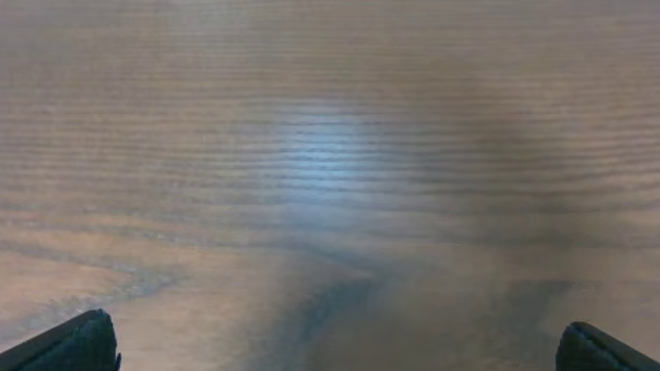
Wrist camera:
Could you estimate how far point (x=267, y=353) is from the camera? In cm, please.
approximately 17.5 cm

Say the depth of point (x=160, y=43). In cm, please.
approximately 25.0 cm

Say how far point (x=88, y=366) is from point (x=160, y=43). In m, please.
approximately 0.204 m

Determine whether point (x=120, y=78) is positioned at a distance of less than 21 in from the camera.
yes

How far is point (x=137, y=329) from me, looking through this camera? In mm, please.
approximately 178 mm

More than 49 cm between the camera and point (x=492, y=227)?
no

